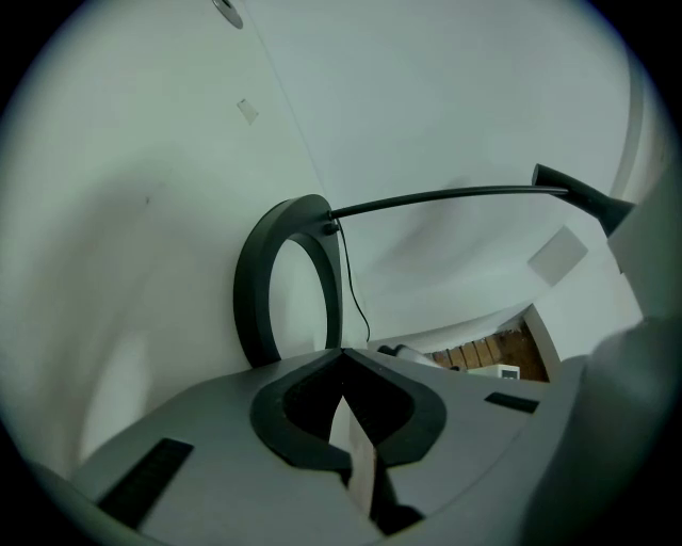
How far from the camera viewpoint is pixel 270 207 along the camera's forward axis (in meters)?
0.115

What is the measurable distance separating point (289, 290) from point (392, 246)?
313 mm

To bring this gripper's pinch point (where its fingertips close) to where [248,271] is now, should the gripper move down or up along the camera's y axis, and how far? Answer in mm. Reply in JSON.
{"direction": "up", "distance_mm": 54}

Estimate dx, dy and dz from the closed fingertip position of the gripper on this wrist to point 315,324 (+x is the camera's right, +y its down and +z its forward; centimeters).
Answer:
(-3.1, 0.0, 4.7)

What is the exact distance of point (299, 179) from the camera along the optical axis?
182mm

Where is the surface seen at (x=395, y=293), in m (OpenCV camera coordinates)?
(0.185, 0.072, 0.504)

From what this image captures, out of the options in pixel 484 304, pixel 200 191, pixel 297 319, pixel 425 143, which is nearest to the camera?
pixel 200 191

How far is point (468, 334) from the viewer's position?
17.85 inches

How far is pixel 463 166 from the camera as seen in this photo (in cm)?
22.7

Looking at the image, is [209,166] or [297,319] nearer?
[209,166]

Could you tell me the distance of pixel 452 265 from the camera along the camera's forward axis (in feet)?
1.350

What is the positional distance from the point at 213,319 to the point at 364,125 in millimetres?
304

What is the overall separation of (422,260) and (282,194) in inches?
15.22

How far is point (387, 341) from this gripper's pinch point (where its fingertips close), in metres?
0.389

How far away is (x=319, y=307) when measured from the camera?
0.560 feet

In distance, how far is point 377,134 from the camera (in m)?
0.208

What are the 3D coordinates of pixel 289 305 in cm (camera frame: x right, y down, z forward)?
(-3.8, 2.6, 11.9)

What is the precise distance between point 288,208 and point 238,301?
0.073 metres

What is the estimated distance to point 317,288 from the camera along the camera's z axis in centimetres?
17.2

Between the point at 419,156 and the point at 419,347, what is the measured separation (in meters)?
0.549

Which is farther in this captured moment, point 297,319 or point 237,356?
point 297,319

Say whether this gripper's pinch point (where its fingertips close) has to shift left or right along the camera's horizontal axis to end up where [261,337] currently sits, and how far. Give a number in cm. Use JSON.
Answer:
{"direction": "left", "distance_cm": 4.5}

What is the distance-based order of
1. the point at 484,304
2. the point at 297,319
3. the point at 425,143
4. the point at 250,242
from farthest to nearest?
the point at 484,304, the point at 425,143, the point at 297,319, the point at 250,242

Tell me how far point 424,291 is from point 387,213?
303 mm

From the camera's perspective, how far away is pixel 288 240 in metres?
0.129

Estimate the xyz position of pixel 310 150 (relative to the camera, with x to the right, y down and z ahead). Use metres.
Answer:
(-0.048, -0.204, 0.231)

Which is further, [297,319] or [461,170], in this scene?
[461,170]
